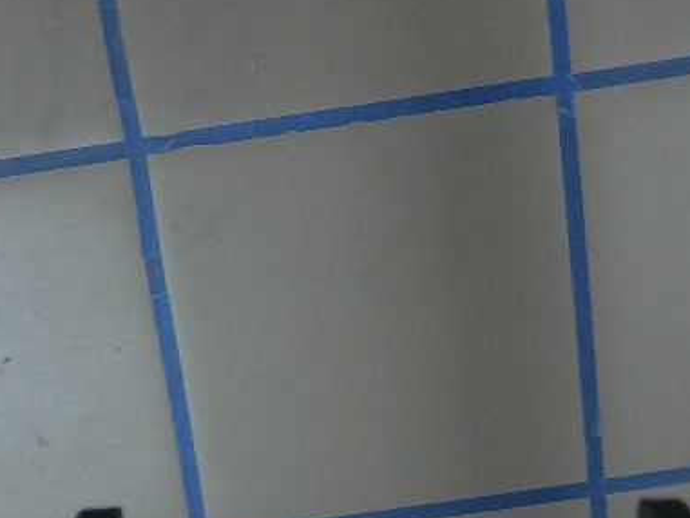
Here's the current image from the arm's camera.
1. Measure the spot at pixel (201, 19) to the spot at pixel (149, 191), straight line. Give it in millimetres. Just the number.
99
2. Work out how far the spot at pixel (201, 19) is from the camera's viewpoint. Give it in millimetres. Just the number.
448
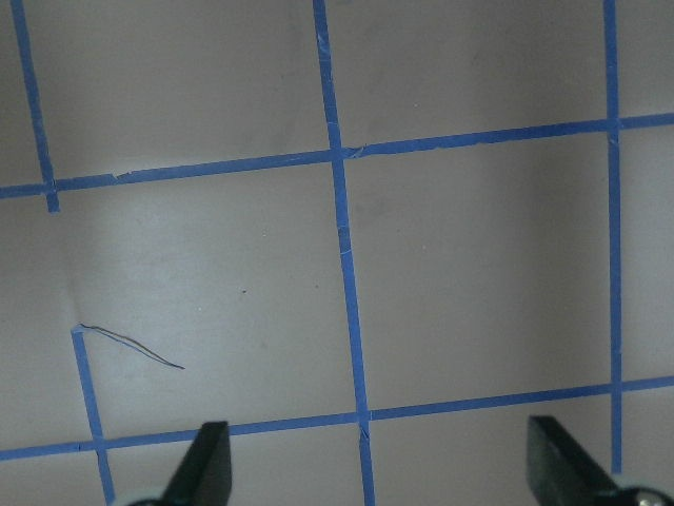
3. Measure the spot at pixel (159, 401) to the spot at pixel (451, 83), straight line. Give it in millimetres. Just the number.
383
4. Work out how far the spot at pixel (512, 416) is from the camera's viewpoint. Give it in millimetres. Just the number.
462
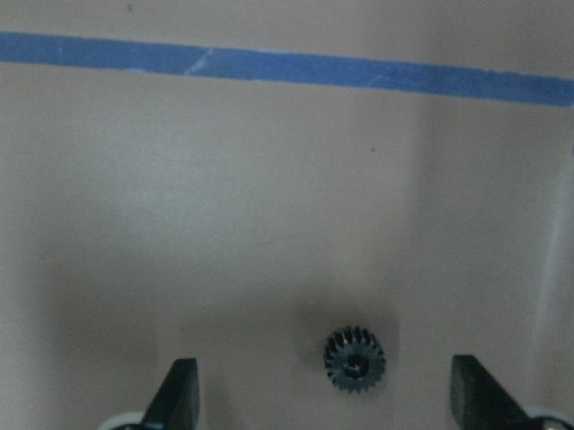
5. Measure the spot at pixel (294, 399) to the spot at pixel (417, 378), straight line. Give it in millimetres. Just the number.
48
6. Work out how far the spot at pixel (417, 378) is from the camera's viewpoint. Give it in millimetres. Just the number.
161
